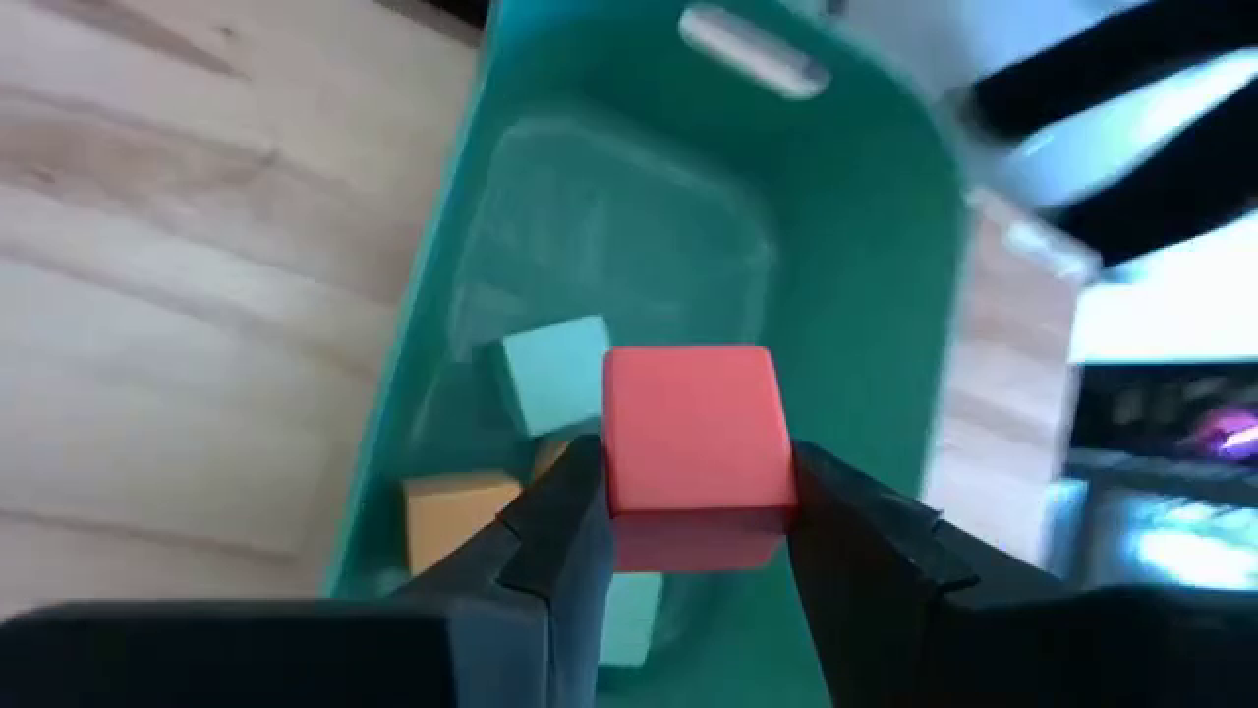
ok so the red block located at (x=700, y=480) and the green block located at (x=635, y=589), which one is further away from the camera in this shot The farther one is the green block.
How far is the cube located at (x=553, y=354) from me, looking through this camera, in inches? Roughly 7.2 in from the viewpoint.
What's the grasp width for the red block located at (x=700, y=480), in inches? I'd estimate 1.1 in.
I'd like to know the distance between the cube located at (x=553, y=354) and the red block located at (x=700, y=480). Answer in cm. The distance is about 9.4 cm.
